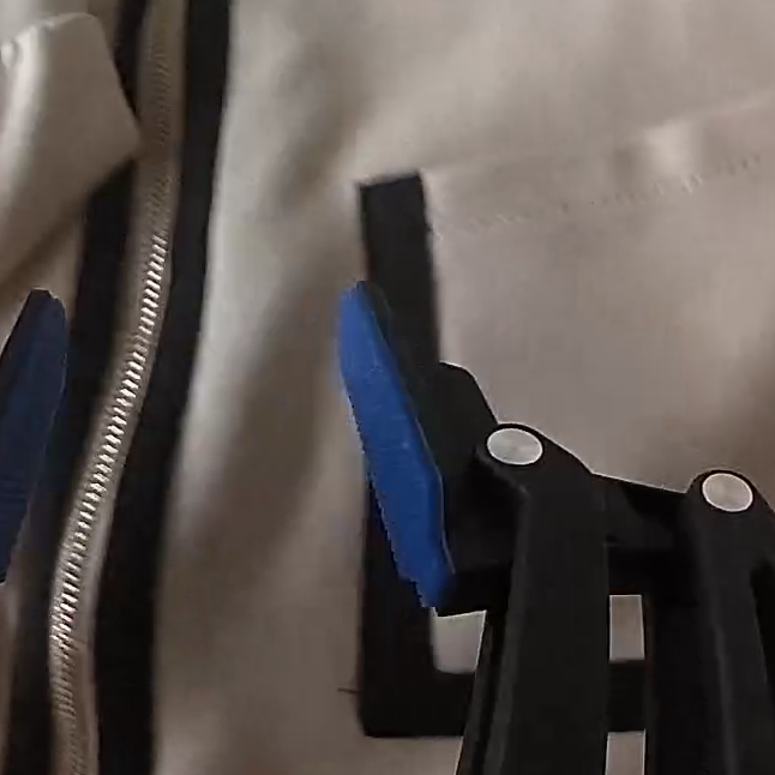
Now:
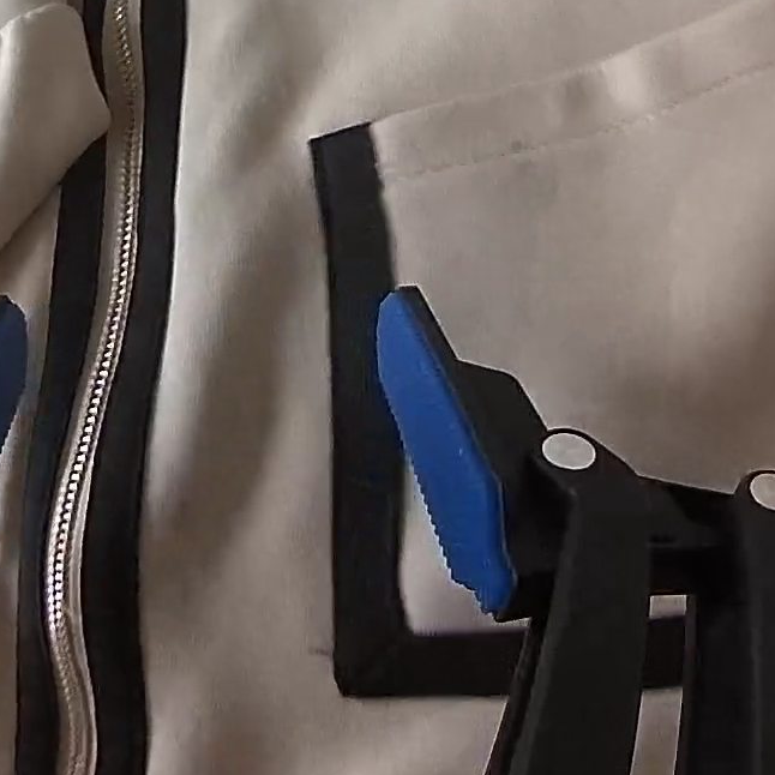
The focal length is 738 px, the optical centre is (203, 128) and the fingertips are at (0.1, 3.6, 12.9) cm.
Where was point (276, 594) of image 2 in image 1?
[302, 631]
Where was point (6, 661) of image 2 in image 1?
out of view
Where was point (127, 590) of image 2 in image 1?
[142, 622]
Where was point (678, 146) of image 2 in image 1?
[716, 217]
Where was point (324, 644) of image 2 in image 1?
[349, 682]
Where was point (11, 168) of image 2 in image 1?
[31, 181]
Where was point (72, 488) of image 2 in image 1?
[86, 516]
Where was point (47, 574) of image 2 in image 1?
[53, 601]
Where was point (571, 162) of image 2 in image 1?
[616, 225]
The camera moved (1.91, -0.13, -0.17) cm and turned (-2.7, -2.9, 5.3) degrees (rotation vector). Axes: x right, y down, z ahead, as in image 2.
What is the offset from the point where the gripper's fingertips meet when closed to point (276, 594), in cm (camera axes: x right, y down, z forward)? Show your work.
Same point in image 1: (302, 631)
Lens distortion: too large to triangulate
Depth ≈ 12.0 cm
Right of the camera ≈ 1.4 cm
Down from the camera ≈ 8.9 cm
Offset = (right, down, depth) − fingertips = (1.4, 8.9, 12.0) − (0.1, 3.6, 12.9) = (1.3, 5.3, -0.9) cm
Would closing now pinch that exact spot? no
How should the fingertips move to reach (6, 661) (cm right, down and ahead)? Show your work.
Same point in image 1: out of view, so can't triangulate
Depth ≈ 14.1 cm
Right of the camera ≈ -4.8 cm
Down from the camera ≈ 13.1 cm
Offset = (right, down, depth) − fingertips = (-4.8, 13.1, 14.1) − (0.1, 3.6, 12.9) = (-4.9, 9.5, 1.2) cm
Would closing now pinch that exact spot? no
